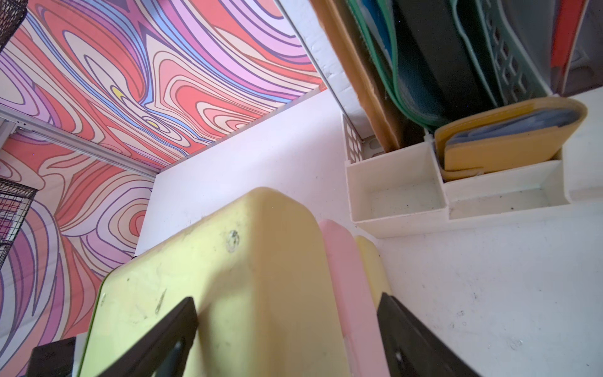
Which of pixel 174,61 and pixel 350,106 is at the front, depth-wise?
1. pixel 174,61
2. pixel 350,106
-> 2
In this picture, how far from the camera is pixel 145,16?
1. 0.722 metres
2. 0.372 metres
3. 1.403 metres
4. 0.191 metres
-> 2
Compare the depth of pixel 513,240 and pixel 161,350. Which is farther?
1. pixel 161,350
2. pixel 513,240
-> 2
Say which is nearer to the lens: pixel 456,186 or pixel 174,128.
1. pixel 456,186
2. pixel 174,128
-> 1
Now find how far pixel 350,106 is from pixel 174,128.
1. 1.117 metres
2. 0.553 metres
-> 2
